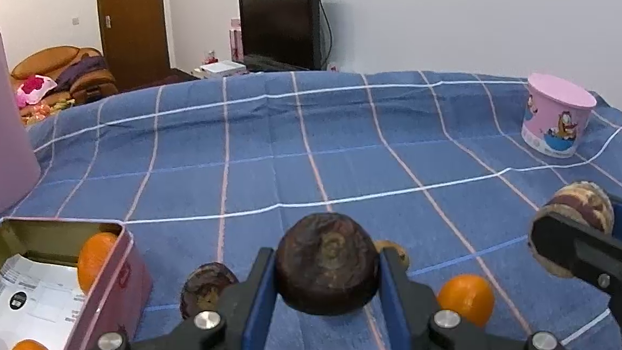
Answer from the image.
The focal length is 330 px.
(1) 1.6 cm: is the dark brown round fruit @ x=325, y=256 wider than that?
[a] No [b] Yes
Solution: b
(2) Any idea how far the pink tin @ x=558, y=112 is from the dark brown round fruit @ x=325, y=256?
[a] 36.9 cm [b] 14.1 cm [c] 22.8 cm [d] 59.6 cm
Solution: a
